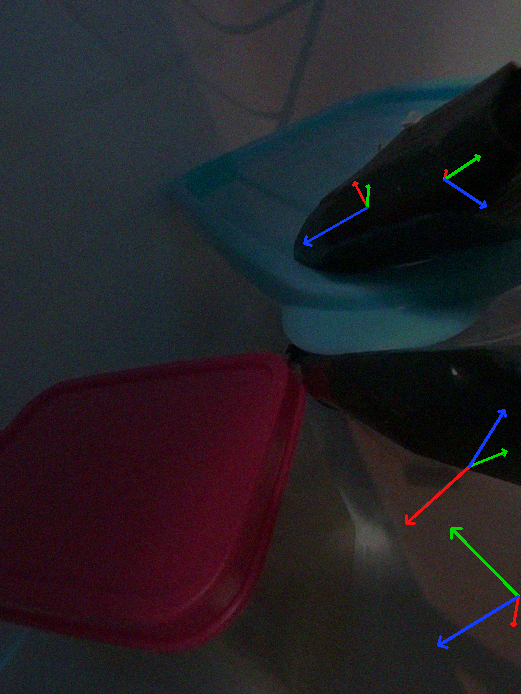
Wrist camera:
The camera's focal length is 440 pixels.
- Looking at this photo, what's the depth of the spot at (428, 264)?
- 8.0 centimeters
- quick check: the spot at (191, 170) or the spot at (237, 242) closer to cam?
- the spot at (237, 242)
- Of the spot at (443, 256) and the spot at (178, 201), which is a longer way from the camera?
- the spot at (178, 201)
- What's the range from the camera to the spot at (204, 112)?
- 22.6 centimeters
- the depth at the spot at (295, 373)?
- 9.9 centimeters
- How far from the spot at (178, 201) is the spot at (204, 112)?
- 6.6 centimeters
